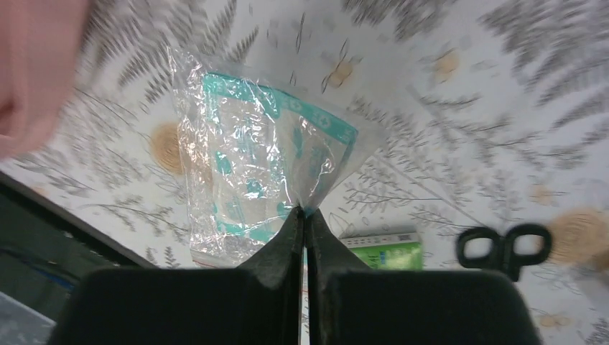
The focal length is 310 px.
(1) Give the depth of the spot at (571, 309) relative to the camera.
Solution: about 238 mm
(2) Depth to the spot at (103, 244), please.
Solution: about 278 mm
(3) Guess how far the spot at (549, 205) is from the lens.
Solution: about 208 mm
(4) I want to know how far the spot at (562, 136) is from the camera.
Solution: about 190 mm
